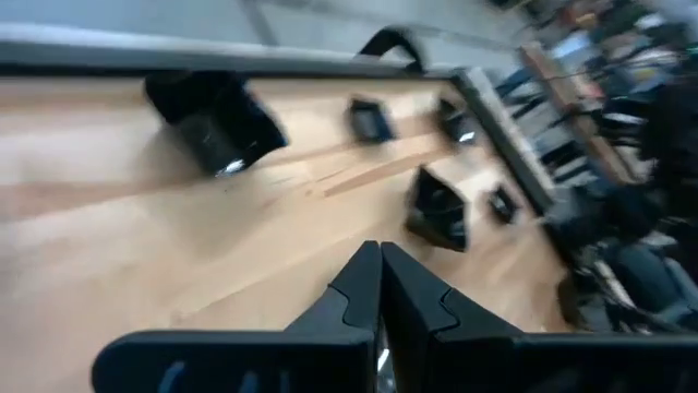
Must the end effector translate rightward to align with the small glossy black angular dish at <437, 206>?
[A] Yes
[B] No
[A] Yes
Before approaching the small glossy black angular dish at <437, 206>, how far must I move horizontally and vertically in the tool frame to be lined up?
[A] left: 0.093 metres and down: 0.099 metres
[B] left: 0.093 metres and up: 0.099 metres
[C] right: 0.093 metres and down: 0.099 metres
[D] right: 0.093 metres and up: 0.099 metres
[C] right: 0.093 metres and down: 0.099 metres
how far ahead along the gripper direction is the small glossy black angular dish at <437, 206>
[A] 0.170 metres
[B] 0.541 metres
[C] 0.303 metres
[C] 0.303 metres
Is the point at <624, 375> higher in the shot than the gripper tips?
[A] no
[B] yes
[A] no
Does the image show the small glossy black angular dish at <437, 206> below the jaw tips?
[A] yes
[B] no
[B] no
